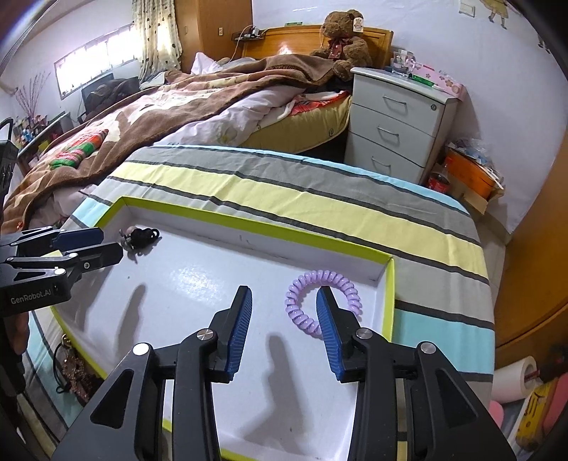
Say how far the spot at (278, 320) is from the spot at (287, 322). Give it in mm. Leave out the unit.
6

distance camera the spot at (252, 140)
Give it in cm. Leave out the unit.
65.8

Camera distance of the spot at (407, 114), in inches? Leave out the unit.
23.8

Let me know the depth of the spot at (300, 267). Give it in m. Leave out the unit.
0.171

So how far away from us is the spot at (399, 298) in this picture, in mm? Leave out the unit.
153

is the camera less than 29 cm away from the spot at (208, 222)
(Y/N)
Y

